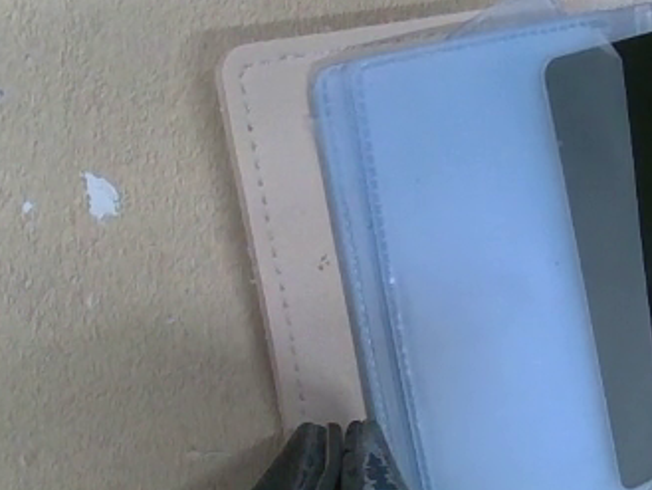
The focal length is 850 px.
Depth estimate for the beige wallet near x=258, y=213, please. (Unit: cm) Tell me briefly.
14.5 centimeters.
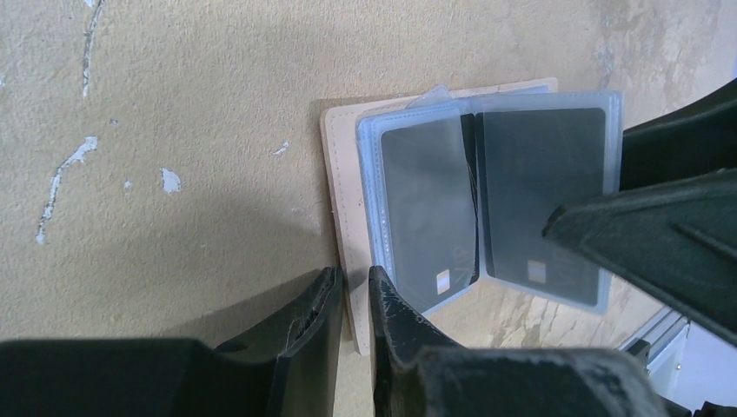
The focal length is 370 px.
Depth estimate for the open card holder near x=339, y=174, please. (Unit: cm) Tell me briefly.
13.9 centimeters.
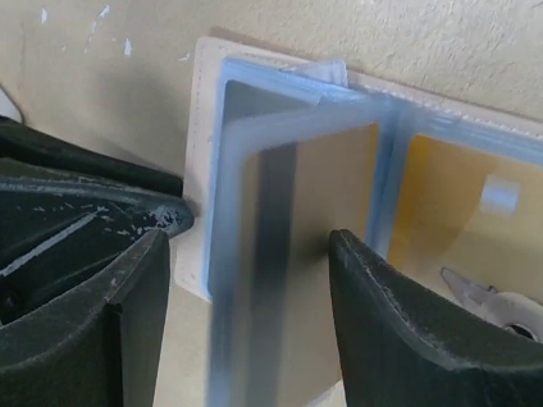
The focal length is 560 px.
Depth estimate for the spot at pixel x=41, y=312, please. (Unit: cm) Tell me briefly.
9.0 centimeters.
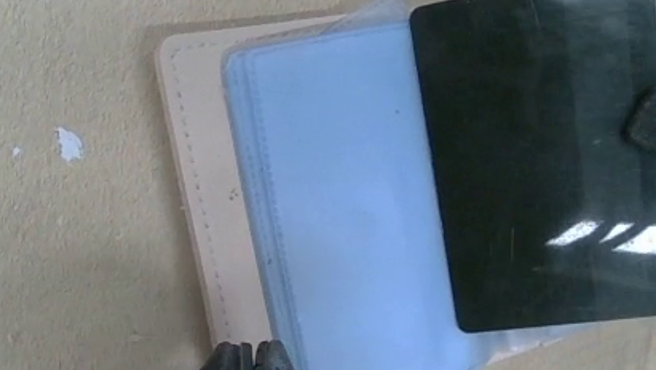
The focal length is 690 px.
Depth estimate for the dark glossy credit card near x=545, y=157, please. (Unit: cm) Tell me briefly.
17.0 centimeters.
